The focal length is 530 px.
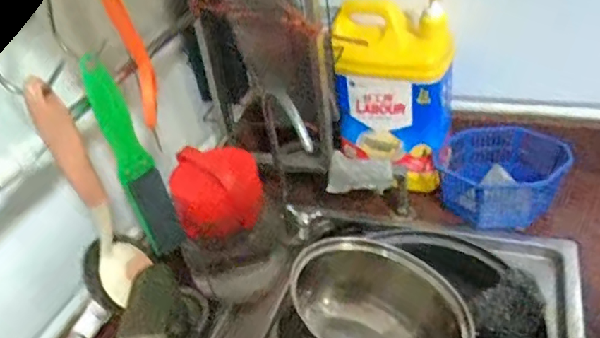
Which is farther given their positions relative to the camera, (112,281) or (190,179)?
(190,179)

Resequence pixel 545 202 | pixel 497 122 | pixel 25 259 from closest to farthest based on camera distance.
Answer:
pixel 25 259
pixel 545 202
pixel 497 122

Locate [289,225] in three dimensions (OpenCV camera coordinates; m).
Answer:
(-0.013, 0.071, 0.662)

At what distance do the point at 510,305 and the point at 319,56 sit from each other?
0.351m

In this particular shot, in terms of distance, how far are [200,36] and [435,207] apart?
37.3cm

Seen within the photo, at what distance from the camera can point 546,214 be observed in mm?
662

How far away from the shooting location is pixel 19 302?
1.547 ft

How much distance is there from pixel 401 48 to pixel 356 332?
357 mm

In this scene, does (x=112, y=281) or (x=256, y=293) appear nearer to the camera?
(x=112, y=281)

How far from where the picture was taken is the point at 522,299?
0.554 meters

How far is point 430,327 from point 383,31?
0.367 m

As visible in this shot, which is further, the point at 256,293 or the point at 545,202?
the point at 545,202

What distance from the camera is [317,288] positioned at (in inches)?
23.03

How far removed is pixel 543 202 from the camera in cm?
66.7

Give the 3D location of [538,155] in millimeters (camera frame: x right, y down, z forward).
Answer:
(323, -18, 711)

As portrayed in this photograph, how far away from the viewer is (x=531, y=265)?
2.063 feet

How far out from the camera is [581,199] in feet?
2.254

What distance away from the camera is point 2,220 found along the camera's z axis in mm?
442

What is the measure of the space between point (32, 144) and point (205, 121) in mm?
364

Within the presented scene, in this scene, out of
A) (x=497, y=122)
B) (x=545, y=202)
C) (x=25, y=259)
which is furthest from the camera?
(x=497, y=122)

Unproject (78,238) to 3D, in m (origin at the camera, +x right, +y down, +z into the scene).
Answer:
(-0.210, 0.066, 0.496)

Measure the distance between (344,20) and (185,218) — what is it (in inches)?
13.49

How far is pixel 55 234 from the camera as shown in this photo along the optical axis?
18.95 inches
